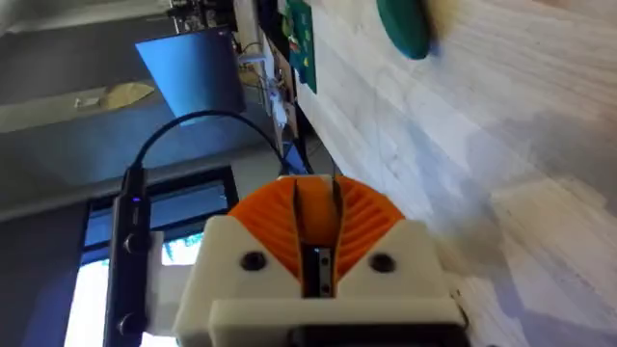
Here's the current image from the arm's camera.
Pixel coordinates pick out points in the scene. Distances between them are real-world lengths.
**Question:** Please estimate how far point (195, 93) lies from point (207, 95). Tell me briefly.
**Answer:** About 6 centimetres.

**Question:** How far is point (207, 95) from me, looking through this camera? Tell me briefly.
**Answer:** 166 centimetres from the camera.

**Question:** Distance of point (36, 91) from camera < 600 centimetres? Answer yes or no.
**Answer:** yes

**Question:** What is the distance between the camera and point (458, 49)? Tell me briefly.
**Answer:** It's roughly 27 centimetres from the lens.

**Question:** How far back from the lens is point (57, 72)? Tell me briefly.
**Answer:** That's 323 centimetres.

